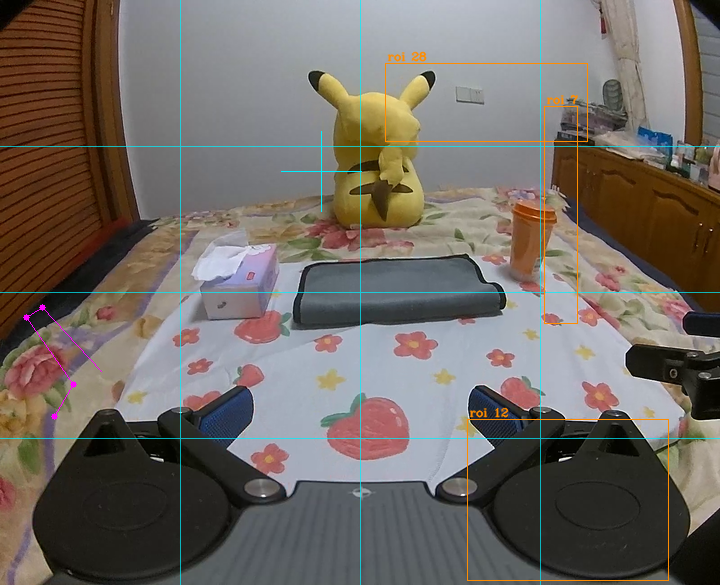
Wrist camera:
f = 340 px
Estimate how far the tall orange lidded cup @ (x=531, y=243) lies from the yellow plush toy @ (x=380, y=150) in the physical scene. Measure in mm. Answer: Looks like 432 mm.
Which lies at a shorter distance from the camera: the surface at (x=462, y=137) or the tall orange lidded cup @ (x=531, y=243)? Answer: The tall orange lidded cup @ (x=531, y=243), by the look of it.
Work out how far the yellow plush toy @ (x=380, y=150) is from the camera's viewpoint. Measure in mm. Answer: Its depth is about 746 mm.
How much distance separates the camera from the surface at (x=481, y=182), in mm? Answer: 1836 mm, roughly.
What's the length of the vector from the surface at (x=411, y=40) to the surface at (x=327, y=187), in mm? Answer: They're about 989 mm apart.
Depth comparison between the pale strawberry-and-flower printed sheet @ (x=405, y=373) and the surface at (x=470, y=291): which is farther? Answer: The surface at (x=470, y=291), I'd say.
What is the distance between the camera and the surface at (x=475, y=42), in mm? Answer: Estimated at 1349 mm.
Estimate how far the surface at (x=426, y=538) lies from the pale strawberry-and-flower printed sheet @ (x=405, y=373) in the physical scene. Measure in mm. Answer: They're about 335 mm apart.
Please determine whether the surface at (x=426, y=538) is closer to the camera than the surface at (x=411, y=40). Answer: Yes.
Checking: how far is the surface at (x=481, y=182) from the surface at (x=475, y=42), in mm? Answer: Roughly 878 mm.
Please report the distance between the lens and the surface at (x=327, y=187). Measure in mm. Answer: Somewhere near 1764 mm.
